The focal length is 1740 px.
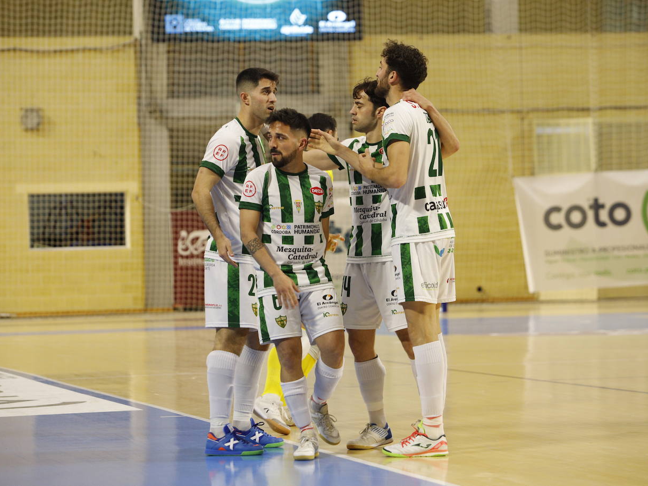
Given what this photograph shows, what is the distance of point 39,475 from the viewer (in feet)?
24.9

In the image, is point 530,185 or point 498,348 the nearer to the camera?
point 498,348

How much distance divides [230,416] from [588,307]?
896 inches

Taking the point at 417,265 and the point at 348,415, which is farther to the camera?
the point at 348,415

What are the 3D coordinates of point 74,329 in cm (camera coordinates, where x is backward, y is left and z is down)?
(-2641, 380, 132)

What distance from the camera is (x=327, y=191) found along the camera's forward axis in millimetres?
8695

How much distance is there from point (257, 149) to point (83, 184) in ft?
82.0

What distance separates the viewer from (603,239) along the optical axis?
3193 centimetres

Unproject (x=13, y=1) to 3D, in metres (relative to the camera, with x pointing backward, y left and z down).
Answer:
(-35.17, 6.28, -4.89)

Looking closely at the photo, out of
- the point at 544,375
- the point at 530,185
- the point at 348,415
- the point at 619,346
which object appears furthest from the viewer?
the point at 530,185

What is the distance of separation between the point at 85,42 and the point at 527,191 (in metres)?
9.16

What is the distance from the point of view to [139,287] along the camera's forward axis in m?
34.4

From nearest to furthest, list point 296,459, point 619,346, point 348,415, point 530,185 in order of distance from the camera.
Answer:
point 296,459 → point 348,415 → point 619,346 → point 530,185

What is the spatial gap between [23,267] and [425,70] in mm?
25547

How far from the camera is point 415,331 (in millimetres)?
8368

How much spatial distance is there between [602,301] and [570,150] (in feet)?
10.7

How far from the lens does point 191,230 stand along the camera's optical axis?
3365 cm

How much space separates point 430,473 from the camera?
24.7 ft

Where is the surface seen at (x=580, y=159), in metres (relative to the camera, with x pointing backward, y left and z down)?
(-36.29, -5.34, -1.74)

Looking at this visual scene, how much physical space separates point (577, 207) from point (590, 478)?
25009 mm

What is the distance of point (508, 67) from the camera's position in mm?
35884

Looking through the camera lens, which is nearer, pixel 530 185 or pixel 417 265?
pixel 417 265

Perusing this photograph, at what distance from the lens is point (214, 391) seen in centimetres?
876
